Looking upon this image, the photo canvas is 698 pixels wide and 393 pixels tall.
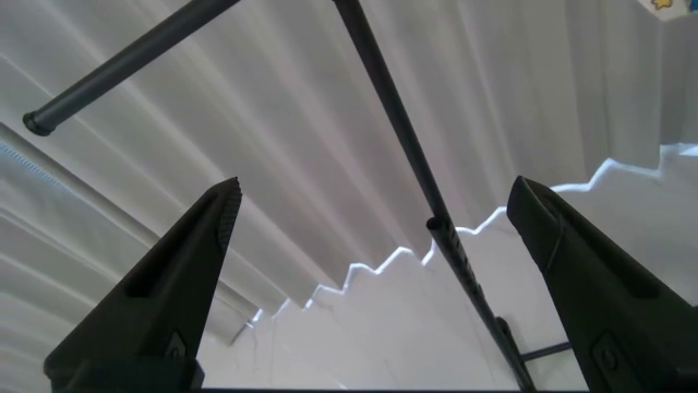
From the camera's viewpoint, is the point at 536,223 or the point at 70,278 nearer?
the point at 536,223

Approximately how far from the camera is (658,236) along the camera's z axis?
101.8cm

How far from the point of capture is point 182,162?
40.45 inches

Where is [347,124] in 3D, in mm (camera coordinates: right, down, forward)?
(1, -210, 1031)

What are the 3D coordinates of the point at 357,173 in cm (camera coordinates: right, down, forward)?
(3.2, -7.8, 113.1)

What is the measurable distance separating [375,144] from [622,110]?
0.741 metres

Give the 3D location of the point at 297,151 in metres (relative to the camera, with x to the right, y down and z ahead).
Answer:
(-0.149, -0.138, 1.062)

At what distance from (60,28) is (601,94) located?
141.5cm

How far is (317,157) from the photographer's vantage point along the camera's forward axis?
1.086m

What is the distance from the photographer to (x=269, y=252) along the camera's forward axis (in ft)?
4.242

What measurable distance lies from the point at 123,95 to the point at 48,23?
0.200 meters

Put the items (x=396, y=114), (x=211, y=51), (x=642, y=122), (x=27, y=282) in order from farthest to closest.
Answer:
(x=27, y=282), (x=642, y=122), (x=211, y=51), (x=396, y=114)

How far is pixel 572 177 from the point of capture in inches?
47.82

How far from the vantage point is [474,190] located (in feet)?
4.093

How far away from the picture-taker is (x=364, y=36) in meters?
0.287

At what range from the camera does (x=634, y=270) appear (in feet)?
0.449

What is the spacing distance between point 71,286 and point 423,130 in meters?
1.424

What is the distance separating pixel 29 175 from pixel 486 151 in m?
1.404

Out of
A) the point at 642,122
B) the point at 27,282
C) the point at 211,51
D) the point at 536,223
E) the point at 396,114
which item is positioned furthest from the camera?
the point at 27,282

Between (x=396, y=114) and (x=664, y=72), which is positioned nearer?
(x=396, y=114)

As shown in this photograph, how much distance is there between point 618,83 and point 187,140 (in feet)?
3.992

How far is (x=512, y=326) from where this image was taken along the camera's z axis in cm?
105.2

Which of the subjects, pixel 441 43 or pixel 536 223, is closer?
pixel 536 223
